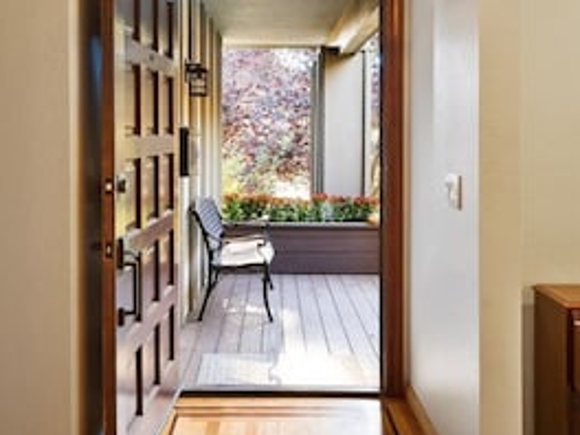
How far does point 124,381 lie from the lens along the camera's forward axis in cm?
265

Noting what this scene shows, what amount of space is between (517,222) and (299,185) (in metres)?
7.65

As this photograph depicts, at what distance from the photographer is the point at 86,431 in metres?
2.68

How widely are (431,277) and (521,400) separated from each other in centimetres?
71

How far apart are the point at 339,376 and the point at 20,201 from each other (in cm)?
232

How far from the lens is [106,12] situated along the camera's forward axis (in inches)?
91.7

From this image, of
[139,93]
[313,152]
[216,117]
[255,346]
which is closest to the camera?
[139,93]

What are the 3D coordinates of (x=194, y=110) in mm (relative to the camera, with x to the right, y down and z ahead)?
(-811, -912, 6129)

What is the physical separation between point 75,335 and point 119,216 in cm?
41

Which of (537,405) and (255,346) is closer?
(537,405)

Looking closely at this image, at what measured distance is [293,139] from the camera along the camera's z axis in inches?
393

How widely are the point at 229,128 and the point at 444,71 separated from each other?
23.8 feet

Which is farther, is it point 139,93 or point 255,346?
point 255,346

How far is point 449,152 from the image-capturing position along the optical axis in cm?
283

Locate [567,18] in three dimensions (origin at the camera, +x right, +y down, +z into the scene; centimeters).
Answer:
(105, -75, 272)

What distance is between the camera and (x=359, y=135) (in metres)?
9.46

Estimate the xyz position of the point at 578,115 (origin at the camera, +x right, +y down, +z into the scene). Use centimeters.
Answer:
(109, -39, 277)

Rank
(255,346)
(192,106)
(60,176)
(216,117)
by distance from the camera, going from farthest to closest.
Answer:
(216,117) > (192,106) > (255,346) > (60,176)

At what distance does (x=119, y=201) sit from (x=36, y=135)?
1.24ft

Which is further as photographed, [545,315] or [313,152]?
[313,152]

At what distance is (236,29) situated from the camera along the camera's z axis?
761 cm

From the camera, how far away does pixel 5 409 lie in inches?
94.2

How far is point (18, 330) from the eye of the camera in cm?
236
